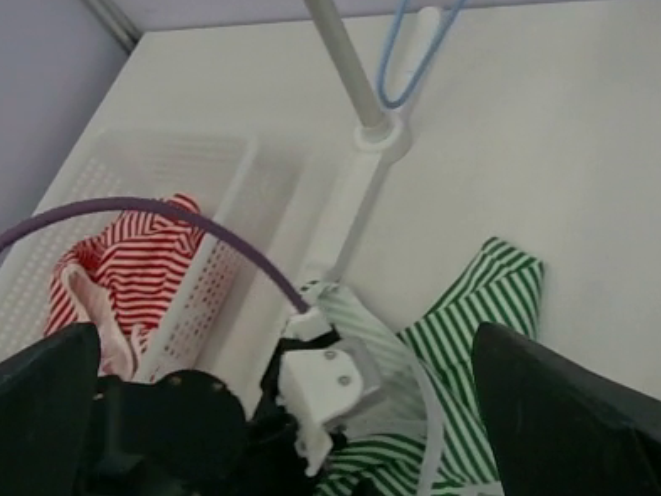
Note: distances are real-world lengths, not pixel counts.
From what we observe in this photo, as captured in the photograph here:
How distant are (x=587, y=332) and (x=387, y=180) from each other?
25.8 cm

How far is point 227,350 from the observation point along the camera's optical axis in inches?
26.35

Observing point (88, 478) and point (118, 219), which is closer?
point (88, 478)

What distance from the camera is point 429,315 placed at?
0.592m

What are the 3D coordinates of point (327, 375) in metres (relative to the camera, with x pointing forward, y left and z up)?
(0.365, 0.002, -0.071)

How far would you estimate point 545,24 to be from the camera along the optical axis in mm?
728

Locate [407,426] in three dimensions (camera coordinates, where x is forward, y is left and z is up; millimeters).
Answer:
(504, -58, -135)

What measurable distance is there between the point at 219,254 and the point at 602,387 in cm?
56.7

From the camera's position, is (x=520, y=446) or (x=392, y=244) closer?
(x=520, y=446)

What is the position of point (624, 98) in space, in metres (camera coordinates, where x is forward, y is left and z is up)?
(0.640, -0.279, 0.143)

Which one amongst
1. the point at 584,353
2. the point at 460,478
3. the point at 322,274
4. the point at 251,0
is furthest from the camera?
the point at 251,0

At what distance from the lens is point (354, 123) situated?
0.766m

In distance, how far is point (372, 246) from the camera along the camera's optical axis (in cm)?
66.6

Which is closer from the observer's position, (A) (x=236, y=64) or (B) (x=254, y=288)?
(B) (x=254, y=288)

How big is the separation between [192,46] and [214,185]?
0.325 meters

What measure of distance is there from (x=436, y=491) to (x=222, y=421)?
19.7 centimetres

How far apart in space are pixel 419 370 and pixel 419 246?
0.479ft

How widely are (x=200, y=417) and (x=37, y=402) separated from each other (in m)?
0.215

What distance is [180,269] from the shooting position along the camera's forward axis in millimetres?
633

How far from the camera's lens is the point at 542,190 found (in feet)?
2.047

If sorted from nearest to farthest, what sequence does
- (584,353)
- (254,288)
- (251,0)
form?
1. (584,353)
2. (254,288)
3. (251,0)

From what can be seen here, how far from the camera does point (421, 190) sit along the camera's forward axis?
2.223 feet

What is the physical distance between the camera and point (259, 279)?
70.0cm
